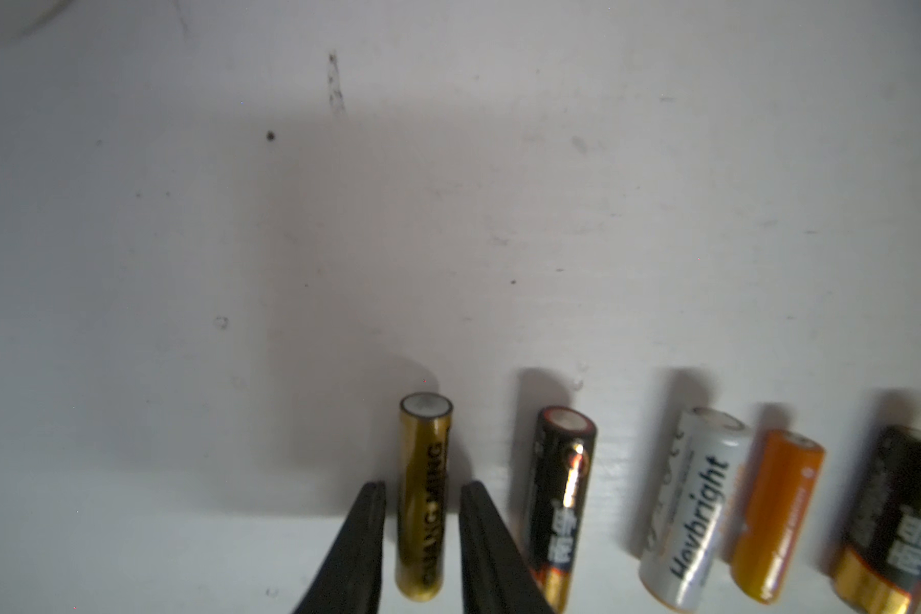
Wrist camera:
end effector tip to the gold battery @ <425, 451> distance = 0.02 meters
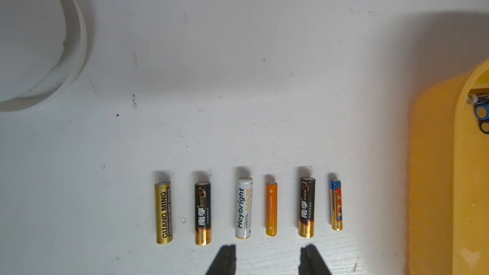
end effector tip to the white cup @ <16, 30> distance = 0.21 meters
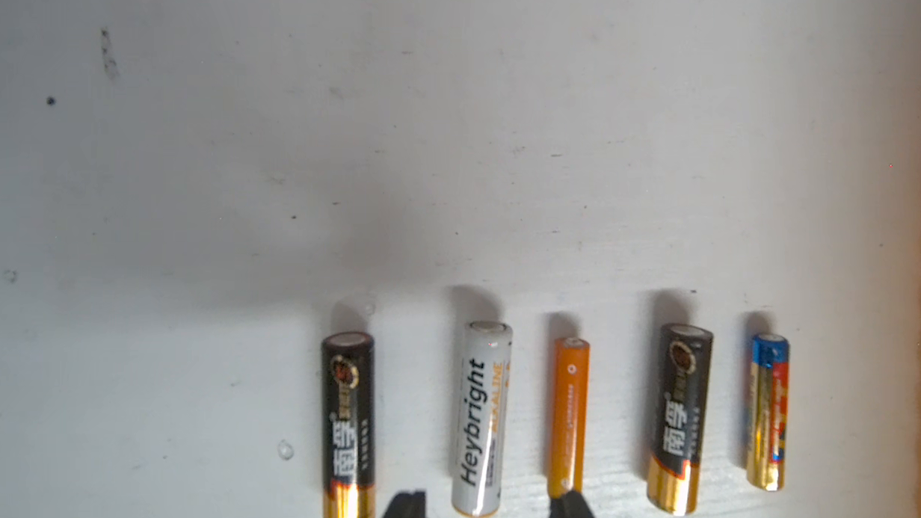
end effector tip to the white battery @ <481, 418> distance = 0.04 meters
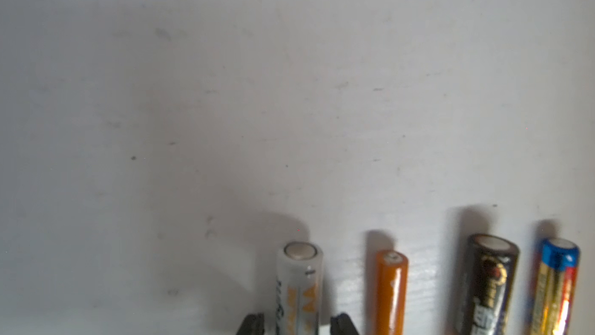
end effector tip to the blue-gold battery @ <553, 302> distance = 0.09 meters
